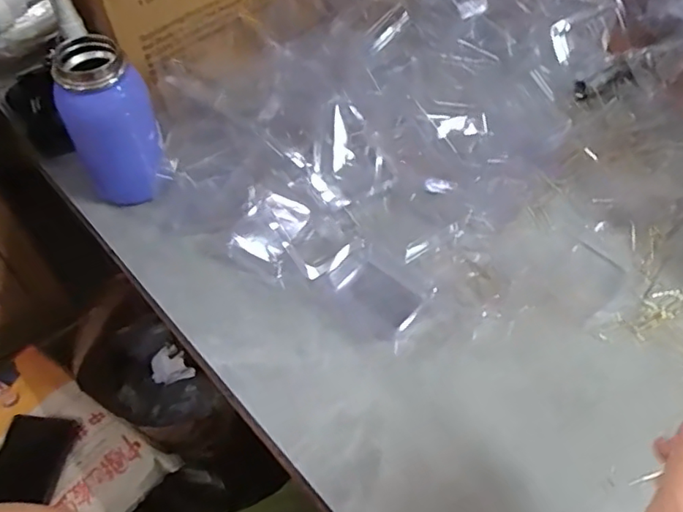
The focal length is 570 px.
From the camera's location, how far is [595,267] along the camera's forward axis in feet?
1.711

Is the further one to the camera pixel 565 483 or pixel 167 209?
pixel 167 209

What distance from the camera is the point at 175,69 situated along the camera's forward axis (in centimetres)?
61.6

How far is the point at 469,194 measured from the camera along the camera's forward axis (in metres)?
0.549

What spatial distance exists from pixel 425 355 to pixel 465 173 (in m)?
0.194

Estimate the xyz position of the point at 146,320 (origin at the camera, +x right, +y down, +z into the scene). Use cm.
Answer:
(-28.1, 9.2, 82.5)

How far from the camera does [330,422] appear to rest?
17.09 inches

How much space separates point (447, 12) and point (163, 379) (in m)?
0.596

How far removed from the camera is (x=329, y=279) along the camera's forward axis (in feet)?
1.662

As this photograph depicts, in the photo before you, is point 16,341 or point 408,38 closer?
point 408,38

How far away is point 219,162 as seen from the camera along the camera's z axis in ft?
1.867

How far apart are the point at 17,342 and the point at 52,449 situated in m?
0.189

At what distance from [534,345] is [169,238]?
342mm

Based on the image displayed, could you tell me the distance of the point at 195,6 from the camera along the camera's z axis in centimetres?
59.8

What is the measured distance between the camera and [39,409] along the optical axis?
2.338ft

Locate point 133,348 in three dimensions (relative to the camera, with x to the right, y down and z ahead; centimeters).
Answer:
(-29.9, 13.3, 82.2)

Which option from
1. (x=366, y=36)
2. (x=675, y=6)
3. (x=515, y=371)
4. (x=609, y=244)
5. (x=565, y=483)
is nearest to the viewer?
(x=565, y=483)

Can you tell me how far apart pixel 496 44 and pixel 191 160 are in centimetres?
38.3

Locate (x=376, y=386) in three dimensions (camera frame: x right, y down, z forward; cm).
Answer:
(2.7, 10.3, 45.2)

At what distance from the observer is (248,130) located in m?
0.569

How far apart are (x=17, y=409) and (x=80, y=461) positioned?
0.112m

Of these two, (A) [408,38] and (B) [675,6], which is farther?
(B) [675,6]

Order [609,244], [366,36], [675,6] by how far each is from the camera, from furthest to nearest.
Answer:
[675,6]
[366,36]
[609,244]
